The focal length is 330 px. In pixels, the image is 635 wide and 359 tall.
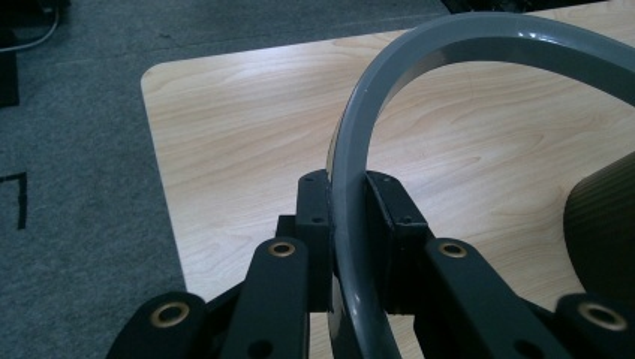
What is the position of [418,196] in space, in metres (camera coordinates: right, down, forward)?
(0.096, 0.016, 0.308)

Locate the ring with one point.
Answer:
(448,38)

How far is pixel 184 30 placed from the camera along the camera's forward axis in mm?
1206

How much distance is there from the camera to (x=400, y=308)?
0.261ft

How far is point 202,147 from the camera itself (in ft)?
0.950

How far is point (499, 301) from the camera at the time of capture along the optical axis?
55mm

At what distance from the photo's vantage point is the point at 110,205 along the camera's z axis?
0.890 m

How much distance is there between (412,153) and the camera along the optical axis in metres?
0.328

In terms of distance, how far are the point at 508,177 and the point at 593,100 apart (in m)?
0.203

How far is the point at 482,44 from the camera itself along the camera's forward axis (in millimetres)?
153

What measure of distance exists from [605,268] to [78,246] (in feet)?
3.398

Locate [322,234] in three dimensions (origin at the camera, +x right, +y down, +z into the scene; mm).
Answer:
(1, 13, 77)

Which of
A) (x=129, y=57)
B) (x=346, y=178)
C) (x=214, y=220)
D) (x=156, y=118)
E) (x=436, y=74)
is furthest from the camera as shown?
(x=129, y=57)

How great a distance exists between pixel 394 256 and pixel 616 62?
16.4 centimetres

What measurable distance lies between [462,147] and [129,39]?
123.2 cm

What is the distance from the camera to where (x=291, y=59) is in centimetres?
35.4

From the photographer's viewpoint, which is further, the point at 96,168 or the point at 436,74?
the point at 96,168

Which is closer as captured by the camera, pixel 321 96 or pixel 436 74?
pixel 321 96
